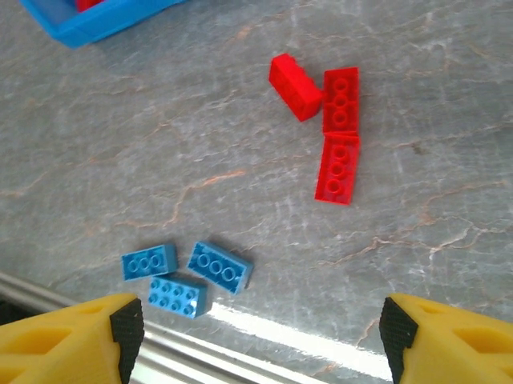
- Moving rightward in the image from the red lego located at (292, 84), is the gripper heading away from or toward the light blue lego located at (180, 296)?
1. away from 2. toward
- 1
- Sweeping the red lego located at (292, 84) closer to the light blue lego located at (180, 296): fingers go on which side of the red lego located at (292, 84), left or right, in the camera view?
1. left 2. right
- 2
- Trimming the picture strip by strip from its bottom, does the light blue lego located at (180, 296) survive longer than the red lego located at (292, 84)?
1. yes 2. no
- 2
